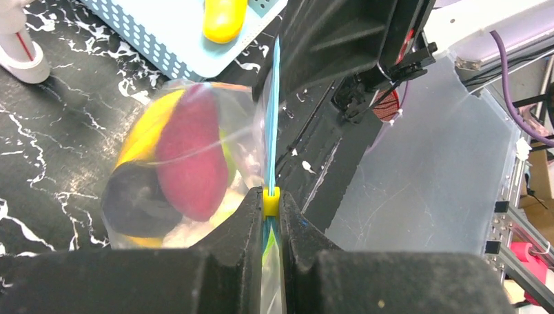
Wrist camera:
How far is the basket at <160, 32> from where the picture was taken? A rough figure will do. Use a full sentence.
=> In this image, the depth of the basket at <160, 32> is roughly 33 cm.
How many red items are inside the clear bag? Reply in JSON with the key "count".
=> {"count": 1}
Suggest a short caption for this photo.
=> Gripper closing on a clear bag
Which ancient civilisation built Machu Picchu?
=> Machu Picchu was built by the Inca.
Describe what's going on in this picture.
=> A dark gripper holds the edge of a clear plastic bag of colourful, produce-like items over a black marbled surface, with a pale perforated container holding a yellow item nearby.
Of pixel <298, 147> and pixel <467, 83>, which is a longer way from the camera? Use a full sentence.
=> In terms of distance to the camera, between pixel <298, 147> and pixel <467, 83> the larger belongs to pixel <467, 83>.
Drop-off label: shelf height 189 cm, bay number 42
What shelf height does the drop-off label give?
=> The label gives a shelf height of 189 cm.
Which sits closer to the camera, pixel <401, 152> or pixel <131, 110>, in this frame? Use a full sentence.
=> Of pixel <401, 152> and pixel <131, 110>, nearest the camera position is pixel <131, 110>.
